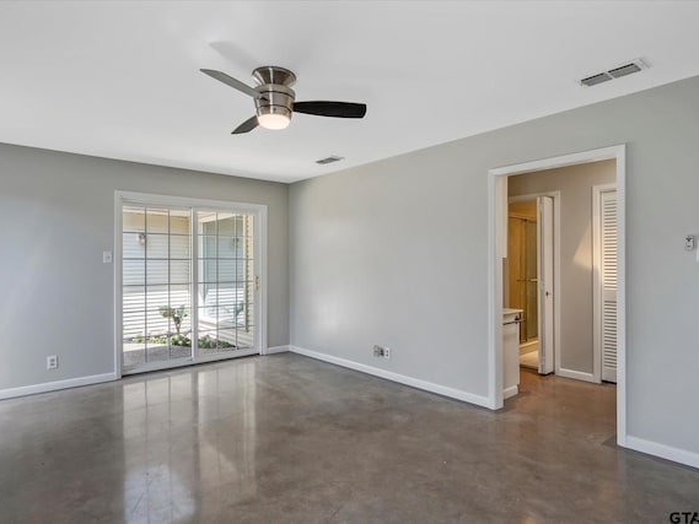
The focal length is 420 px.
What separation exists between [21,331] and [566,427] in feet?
16.9

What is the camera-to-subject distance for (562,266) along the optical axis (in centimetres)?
494

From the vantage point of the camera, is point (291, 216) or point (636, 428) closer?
point (636, 428)

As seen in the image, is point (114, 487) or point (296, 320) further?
point (296, 320)

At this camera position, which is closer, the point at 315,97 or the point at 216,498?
the point at 216,498

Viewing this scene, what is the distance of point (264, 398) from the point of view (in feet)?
13.5

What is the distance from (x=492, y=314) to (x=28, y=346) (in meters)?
4.60

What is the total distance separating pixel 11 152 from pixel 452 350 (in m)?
4.82

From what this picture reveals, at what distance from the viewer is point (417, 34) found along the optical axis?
2.21 meters

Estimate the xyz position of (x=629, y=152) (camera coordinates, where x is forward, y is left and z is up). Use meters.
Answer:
(3.02, -1.98, 0.77)

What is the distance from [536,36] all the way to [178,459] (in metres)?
3.39

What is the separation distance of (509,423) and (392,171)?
9.15 feet

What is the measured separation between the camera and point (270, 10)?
1965 mm

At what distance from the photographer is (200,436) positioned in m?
3.23

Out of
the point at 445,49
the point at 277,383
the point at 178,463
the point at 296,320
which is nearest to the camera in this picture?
the point at 445,49

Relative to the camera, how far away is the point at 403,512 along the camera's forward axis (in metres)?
2.26

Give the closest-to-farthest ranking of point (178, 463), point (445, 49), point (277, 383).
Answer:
point (445, 49)
point (178, 463)
point (277, 383)

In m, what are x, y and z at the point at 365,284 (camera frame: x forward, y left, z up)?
(5.10, -0.19, -0.27)

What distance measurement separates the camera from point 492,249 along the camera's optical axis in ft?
12.6

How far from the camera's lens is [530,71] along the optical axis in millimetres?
2655

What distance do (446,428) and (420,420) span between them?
0.25 metres

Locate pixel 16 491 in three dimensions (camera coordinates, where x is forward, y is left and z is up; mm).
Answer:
(2429, 1970, -1359)

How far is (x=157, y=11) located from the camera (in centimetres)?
196
